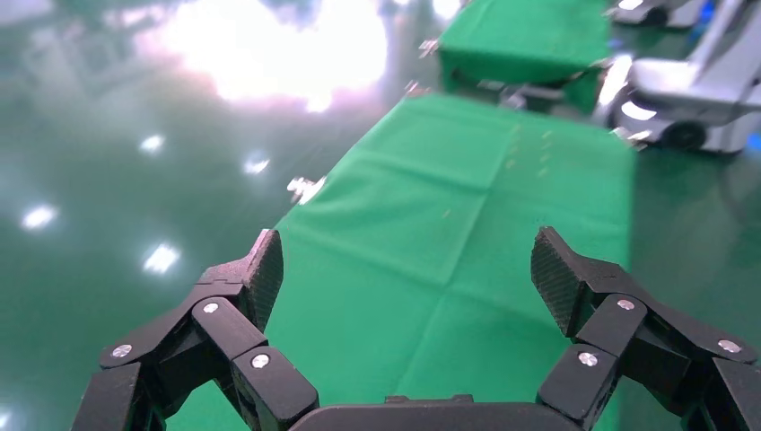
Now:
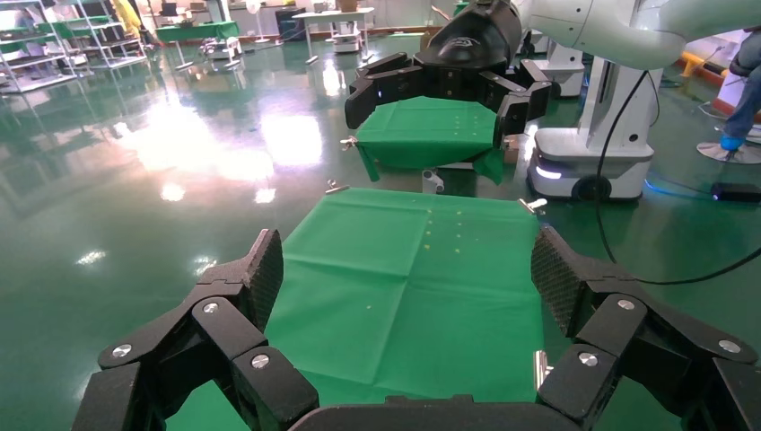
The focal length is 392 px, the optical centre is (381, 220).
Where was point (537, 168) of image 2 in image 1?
[624, 105]
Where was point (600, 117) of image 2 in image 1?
[721, 53]
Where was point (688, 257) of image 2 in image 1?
out of view
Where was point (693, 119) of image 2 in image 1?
out of view
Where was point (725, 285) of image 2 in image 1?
out of view
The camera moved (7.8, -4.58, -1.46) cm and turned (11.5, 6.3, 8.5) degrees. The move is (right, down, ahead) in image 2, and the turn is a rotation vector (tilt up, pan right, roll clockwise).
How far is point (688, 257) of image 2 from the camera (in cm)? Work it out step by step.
In image 1: out of view, so can't triangulate
Depth: about 198.1 cm
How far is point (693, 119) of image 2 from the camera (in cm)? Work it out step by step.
In image 1: out of view, so can't triangulate
Depth: about 373.3 cm
